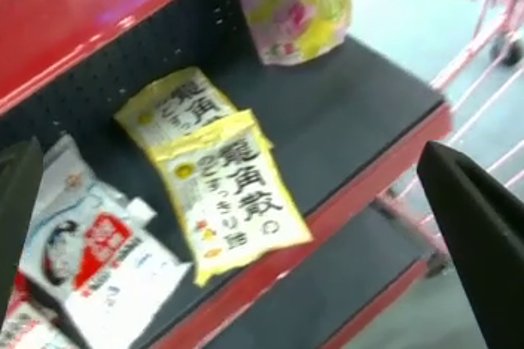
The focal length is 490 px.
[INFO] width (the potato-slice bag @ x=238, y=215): 12.6cm
